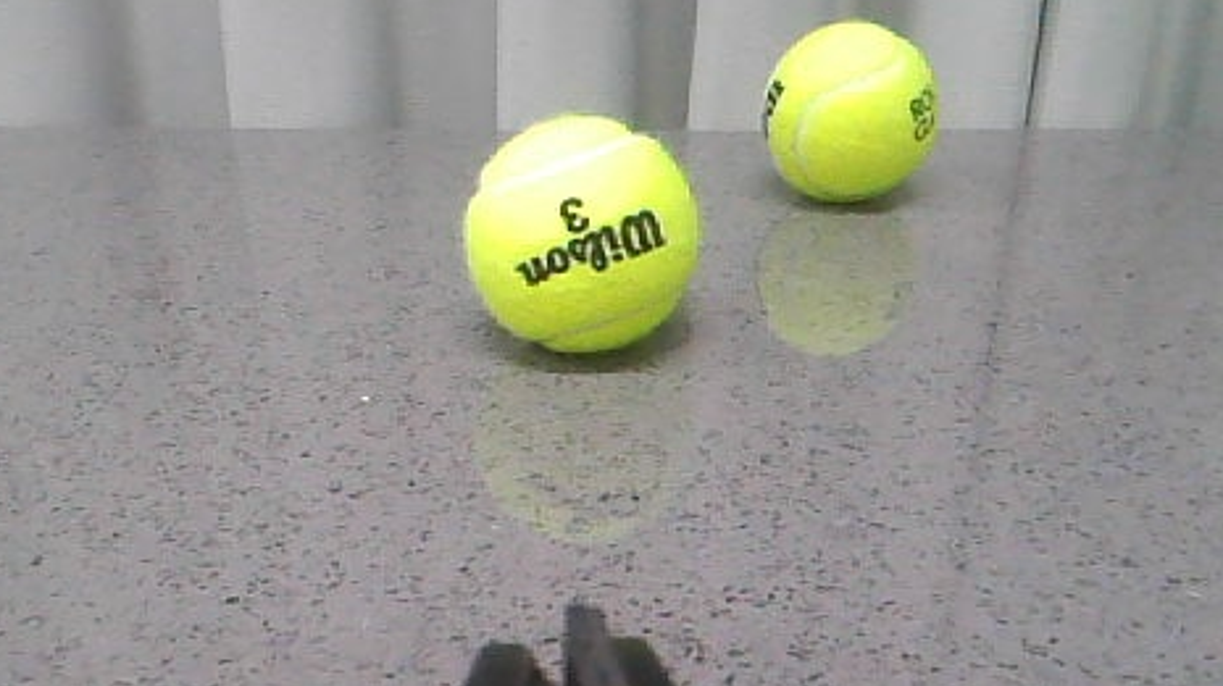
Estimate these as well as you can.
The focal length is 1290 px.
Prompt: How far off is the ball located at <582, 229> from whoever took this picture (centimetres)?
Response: Depth: 35.7 centimetres.

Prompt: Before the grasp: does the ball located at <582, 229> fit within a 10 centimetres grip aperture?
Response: yep

